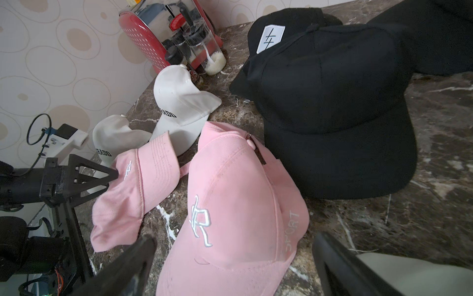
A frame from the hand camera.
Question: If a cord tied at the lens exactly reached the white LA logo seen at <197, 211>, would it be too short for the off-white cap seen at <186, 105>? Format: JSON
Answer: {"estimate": "yes"}

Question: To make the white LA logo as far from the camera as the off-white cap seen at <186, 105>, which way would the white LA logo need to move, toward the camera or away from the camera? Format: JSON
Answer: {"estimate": "away from the camera"}

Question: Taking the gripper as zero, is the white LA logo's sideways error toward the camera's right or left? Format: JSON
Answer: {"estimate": "left"}

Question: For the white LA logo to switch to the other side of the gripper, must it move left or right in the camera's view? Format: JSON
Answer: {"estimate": "right"}

